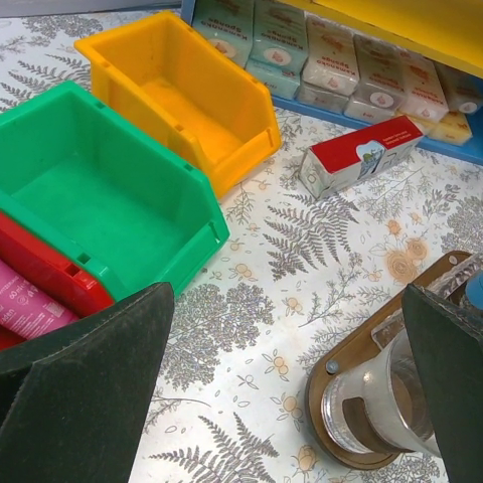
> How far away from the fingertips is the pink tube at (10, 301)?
21.2 centimetres
